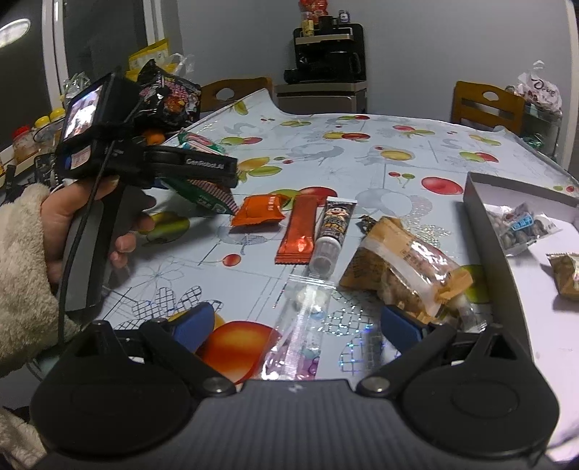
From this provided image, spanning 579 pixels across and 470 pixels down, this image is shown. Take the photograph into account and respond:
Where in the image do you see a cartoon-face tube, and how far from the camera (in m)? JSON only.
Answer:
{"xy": [333, 231], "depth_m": 0.224}

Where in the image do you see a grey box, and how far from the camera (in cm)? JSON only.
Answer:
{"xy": [477, 202], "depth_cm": 21.8}

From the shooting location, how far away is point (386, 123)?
25.14 inches

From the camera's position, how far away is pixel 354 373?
139 mm

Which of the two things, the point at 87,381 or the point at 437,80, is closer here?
the point at 87,381

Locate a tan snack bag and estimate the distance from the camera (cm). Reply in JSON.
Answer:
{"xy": [402, 267], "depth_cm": 15.4}

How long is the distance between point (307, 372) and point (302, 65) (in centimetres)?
161.5

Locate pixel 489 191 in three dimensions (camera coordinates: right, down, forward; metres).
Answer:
(0.232, -0.059, 0.255)

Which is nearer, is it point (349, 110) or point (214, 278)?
point (214, 278)

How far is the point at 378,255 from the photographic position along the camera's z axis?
161 millimetres

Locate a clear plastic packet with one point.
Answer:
(300,325)

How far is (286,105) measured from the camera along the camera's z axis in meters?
1.242

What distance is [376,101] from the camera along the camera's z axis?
1.378m

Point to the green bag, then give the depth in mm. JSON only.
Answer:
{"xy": [203, 193], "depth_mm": 267}

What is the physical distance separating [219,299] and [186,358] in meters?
0.137

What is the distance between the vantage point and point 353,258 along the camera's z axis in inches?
7.23

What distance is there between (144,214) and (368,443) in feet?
0.832

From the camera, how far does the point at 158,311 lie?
0.190m

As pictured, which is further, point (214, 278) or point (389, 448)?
point (214, 278)

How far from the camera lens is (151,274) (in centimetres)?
22.8

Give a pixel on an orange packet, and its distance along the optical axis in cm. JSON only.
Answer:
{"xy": [259, 209], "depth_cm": 26.8}

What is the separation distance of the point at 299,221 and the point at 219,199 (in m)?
0.089

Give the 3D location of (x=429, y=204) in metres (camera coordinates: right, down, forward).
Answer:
(0.157, -0.042, 0.285)
